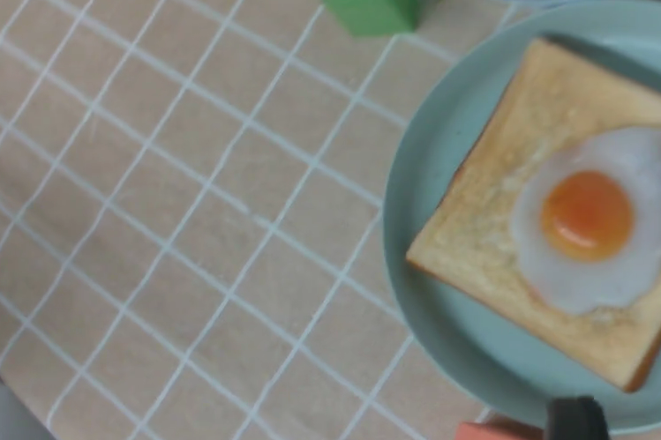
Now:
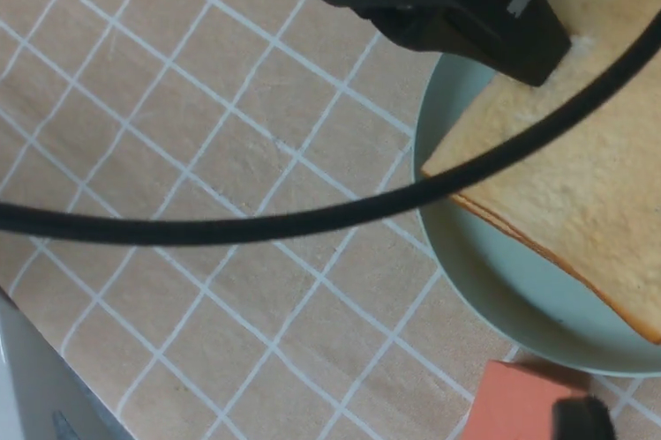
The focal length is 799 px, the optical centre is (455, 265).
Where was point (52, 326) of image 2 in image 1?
[38, 400]
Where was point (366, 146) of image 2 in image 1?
[339, 217]
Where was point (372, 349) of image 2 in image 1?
[349, 414]
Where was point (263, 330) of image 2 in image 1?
[243, 398]
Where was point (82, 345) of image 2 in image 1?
[67, 417]
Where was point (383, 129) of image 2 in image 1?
[354, 201]
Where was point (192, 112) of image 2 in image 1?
[172, 189]
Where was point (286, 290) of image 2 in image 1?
[265, 359]
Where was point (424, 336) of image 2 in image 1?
[398, 400]
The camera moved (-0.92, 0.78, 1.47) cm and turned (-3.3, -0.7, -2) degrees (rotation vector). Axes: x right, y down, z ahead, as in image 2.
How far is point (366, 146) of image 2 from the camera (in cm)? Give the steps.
Same point in image 1: (339, 217)
Lens distortion: small
With the camera's turn undone = (339, 217) rotated by (3.3, 0.7, 2) degrees = (351, 167)
Parallax in y = 167 - 146 = 21 px
Pixels from centre = 167 - 265 = -98 px
Depth = (focal length · move down - pixels from centre · move ahead) / parallax = (799 · 0.78 - (-98) · 1.47) / 21 = (623.22 - (-144.06)) / 21 = 767.28 / 21 = 36.5 cm
